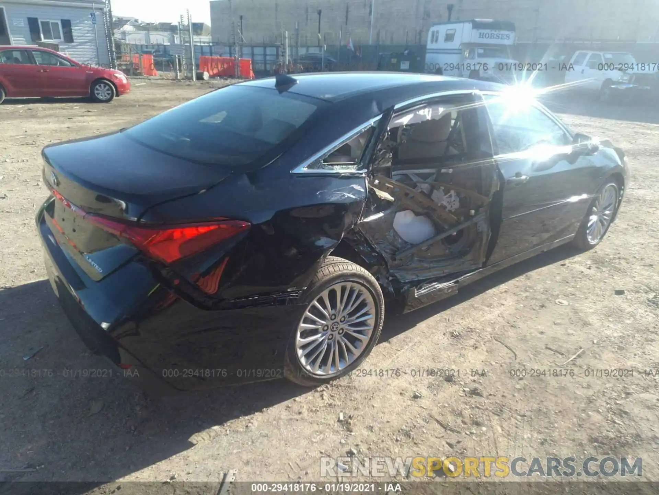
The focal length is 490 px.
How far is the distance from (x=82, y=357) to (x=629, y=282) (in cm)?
440

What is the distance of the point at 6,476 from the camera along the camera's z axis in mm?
2205

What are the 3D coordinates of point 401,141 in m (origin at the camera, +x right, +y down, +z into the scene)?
(0.48, -0.70, 3.27)

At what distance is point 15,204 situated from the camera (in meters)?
5.34

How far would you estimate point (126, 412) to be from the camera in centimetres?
263

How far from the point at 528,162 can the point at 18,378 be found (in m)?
3.74

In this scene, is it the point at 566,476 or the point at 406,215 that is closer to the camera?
the point at 566,476

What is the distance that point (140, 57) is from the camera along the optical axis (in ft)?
87.2

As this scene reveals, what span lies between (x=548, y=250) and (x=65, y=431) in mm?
4186

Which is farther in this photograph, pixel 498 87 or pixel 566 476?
pixel 498 87

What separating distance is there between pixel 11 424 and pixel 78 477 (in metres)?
0.56

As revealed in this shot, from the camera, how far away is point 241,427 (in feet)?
8.49

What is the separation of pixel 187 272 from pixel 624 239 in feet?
16.3

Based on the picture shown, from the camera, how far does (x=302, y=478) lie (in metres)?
2.31

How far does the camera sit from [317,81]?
11.1 ft

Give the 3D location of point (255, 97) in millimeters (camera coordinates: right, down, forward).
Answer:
(-494, -1002, 3277)

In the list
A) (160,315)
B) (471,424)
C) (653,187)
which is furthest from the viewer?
(653,187)

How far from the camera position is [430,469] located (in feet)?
7.86

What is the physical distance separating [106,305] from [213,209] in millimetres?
649

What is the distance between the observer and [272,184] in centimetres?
244

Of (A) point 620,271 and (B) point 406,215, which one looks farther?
(A) point 620,271

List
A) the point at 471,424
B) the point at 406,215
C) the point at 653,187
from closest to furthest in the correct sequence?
the point at 471,424 → the point at 406,215 → the point at 653,187

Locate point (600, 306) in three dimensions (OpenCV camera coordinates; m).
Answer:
(2.18, 0.47, 3.95)
